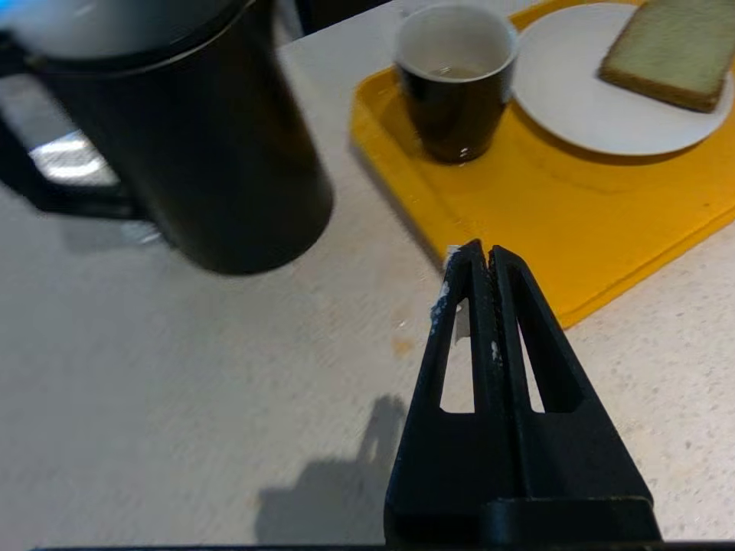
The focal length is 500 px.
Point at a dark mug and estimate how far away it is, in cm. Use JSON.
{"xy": [458, 39], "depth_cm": 39.2}
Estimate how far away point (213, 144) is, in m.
0.281
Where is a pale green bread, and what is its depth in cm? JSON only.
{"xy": [675, 47], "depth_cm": 44.8}
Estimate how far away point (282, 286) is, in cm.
37.3
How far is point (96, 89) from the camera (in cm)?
23.6
